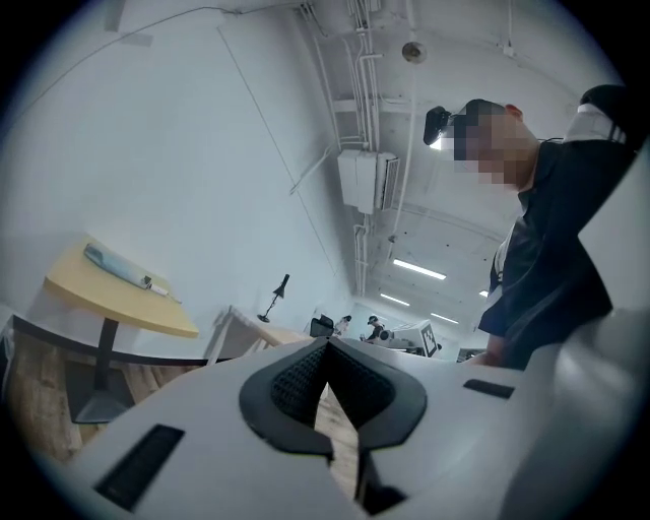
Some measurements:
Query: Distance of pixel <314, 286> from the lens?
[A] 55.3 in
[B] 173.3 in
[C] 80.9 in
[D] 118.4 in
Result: [D] 118.4 in
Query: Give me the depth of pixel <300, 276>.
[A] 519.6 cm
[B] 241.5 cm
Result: [B] 241.5 cm
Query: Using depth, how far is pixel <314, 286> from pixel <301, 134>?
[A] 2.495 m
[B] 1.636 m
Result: [A] 2.495 m
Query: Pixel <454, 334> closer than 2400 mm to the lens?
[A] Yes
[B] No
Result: [B] No
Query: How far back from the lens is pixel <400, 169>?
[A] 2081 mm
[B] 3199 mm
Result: [A] 2081 mm
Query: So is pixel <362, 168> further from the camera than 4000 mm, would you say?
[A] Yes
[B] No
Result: [B] No
